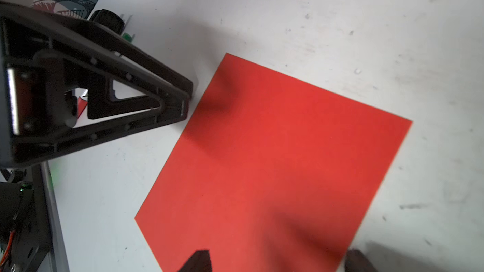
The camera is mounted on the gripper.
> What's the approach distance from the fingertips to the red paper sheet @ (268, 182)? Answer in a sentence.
Counting only the direction the gripper points, the red paper sheet @ (268, 182) is ahead of the jaw tips by 4.4 centimeters.
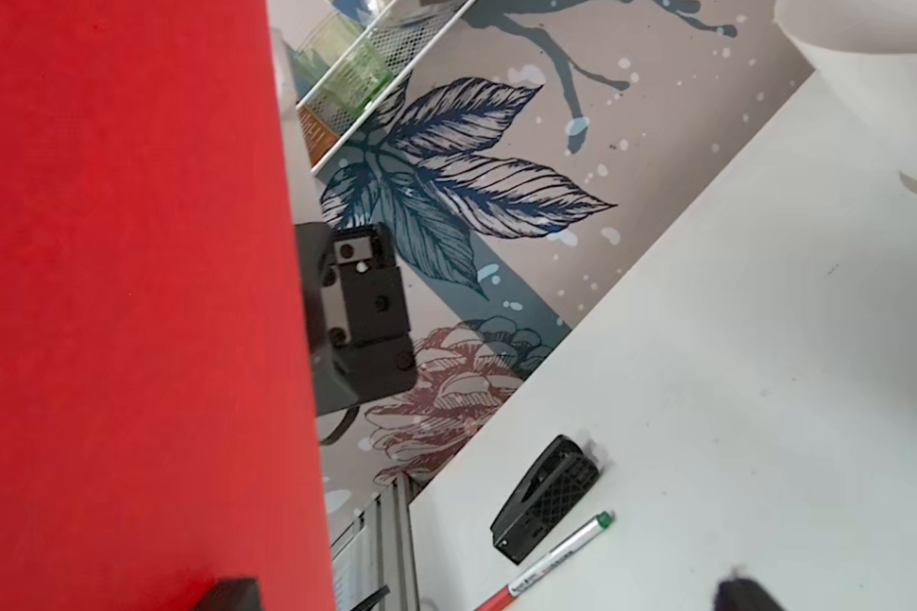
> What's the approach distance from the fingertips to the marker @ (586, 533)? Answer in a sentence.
Counting only the direction the gripper points, the marker @ (586, 533) is ahead of the jaw tips by 28.8 centimeters.
